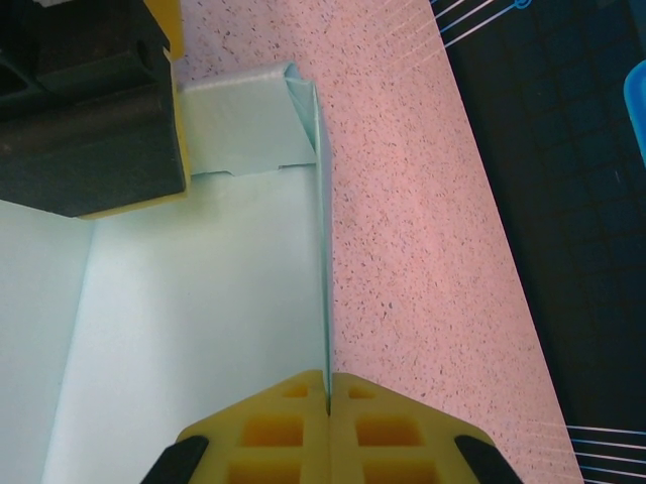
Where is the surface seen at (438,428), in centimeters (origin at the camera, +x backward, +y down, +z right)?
(-6.5, 3.0, 1.9)

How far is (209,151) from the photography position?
0.146 m

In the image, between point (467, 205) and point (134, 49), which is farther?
point (467, 205)

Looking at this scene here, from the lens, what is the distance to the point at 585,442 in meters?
0.491

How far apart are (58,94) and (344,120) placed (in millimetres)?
236

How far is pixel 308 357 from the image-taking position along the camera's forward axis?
5.40 inches

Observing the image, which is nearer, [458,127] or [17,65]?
[17,65]

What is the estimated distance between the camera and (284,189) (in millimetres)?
153

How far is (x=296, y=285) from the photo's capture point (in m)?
0.145

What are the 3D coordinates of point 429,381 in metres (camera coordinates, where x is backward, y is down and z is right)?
(-0.301, 0.104, 0.080)

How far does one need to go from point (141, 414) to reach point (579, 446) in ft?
1.837

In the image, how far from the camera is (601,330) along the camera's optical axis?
1.480 ft

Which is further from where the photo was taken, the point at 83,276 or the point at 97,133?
the point at 83,276

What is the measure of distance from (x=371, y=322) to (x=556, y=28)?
0.376 metres

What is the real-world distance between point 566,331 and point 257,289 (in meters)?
0.466

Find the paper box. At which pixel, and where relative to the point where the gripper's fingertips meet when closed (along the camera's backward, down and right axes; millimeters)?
[202,303], offset (-58, -13, -48)

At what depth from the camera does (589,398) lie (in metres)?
0.476

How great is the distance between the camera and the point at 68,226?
15.1 cm
